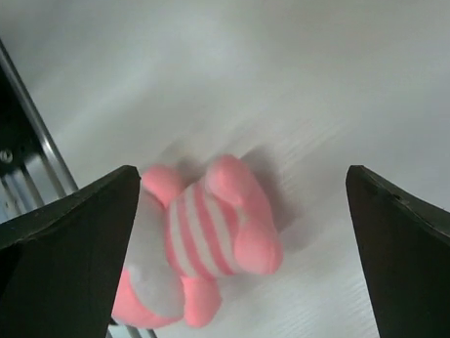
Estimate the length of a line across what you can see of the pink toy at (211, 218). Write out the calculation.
Actual span ≈ 13.4 cm
Edges: (188, 324), (226, 155)
Span in pixels = √((226 - 188)² + (324 - 155)²) = 173 px
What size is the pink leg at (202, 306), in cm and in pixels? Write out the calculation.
Actual span ≈ 3.5 cm
Edges: (202, 278), (202, 326)
Span in pixels = 326 - 278 = 48 px
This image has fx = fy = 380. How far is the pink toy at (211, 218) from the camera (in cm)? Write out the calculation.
Depth = focal length × actual span / span in pixels = 380 × 13.4 / 173 = 29.4 cm
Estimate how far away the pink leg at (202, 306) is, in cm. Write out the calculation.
Depth = focal length × actual span / span in pixels = 380 × 3.5 / 48 = 27.7 cm
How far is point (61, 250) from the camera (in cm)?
8.7
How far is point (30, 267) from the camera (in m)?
0.075
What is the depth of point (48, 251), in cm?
8.1
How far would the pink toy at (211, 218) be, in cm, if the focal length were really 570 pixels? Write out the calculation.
Depth = focal length × actual span / span in pixels = 570 × 13.4 / 173 = 44.2 cm
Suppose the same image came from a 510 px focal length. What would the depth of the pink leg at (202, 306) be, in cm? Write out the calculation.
Depth = focal length × actual span / span in pixels = 510 × 3.5 / 48 = 37.2 cm
